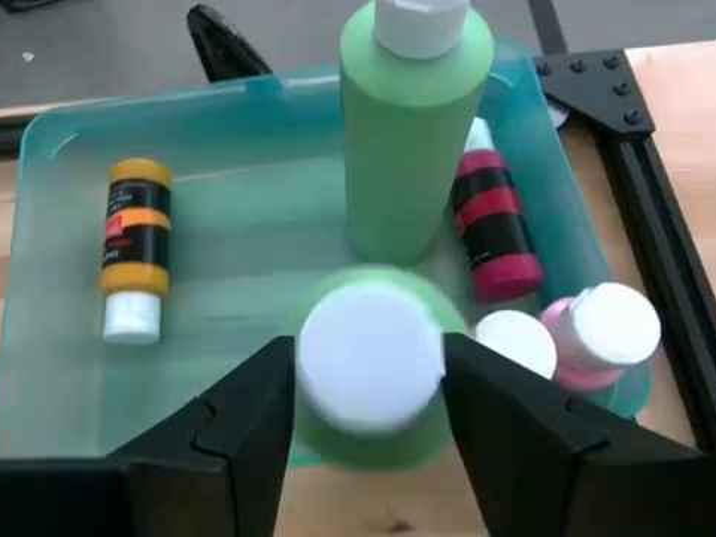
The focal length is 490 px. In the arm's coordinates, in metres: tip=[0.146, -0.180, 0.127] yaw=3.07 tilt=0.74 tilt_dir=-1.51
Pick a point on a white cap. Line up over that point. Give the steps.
White cap: at (369, 366)
Going straight down, the gripper lands at: (377, 350)
Gap right in the image ≈ -0.001 m
Gap up in the image ≈ -0.005 m
Image right, in the arm's axes = (cos(yaw), sin(yaw)) = (cos(3.07), sin(3.07)) = (-0.997, 0.072)
Image up, in the arm's axes = (-sin(yaw), cos(yaw)) = (-0.072, -0.997)
Move = gap right × image right + gap up × image up = -0.001 × (-0.997, 0.072) + (-0.005) × (-0.072, -0.997) = (0.001, 0.005) m
Goal = tip + move = (0.146, -0.180) + (0.001, 0.005) = (0.147, -0.175) m
Length of the move = √(0.001² + 0.005²) = 0.005 m
Lined up to begin with (within 0.02 m)? 0.005 < 0.02, so yes
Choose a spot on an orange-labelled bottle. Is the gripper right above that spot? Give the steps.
Orange-labelled bottle: at (139, 187)
Going straight down, the gripper lands at: (377, 350)
Gap right in the image ≈ -0.133 m
Gap up in the image ≈ 0.121 m
Image right, in the arm's axes = (cos(yaw), sin(yaw)) = (cos(3.07), sin(3.07)) = (-0.997, 0.072)
Image up, in the arm's axes = (-sin(yaw), cos(yaw)) = (-0.072, -0.997)
Move = gap right × image right + gap up × image up = -0.133 × (-0.997, 0.072) + 0.121 × (-0.072, -0.997) = (0.124, -0.130) m
Goal = tip + move = (0.146, -0.180) + (0.124, -0.130) = (0.270, -0.310) m
Length of the move = √(0.124² + (-0.130)²) = 0.180 m
Lined up (within 0.02 m)? 0.180 ≥ 0.02, so no
